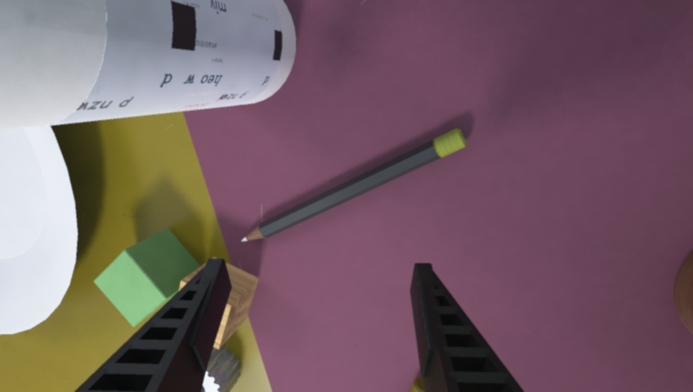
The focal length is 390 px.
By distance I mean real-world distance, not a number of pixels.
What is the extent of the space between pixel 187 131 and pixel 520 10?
16.2cm

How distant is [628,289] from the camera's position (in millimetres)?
167

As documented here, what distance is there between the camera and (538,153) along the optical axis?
16.2 centimetres

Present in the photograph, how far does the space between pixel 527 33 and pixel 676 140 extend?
0.225 ft

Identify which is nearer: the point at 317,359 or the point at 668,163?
the point at 668,163

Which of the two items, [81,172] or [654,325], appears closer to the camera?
[654,325]

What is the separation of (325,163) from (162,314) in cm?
10.1

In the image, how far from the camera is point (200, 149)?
204mm

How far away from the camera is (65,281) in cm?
22.4

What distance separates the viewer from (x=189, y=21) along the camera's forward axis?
0.348 ft

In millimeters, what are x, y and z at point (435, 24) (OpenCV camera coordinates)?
(36, -69, 159)

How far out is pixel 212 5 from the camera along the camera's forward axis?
11.6 centimetres

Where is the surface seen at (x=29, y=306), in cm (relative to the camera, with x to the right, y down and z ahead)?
(-19.8, 6.9, 24.6)

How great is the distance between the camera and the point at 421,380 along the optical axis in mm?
203

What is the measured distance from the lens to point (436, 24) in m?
0.16

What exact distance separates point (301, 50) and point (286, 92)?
0.02 m

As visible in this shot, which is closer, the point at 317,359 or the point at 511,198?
the point at 511,198
